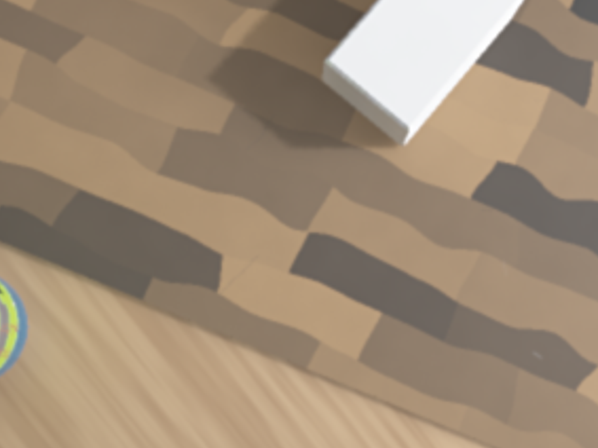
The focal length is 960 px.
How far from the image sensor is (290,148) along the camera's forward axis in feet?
1.335

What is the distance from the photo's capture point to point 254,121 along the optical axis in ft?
1.340

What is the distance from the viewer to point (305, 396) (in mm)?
395

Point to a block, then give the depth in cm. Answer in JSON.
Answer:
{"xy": [421, 36], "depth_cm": 38.6}

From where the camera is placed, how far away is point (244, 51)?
41.3 cm

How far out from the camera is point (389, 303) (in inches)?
15.67

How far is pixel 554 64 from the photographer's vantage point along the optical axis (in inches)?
16.30
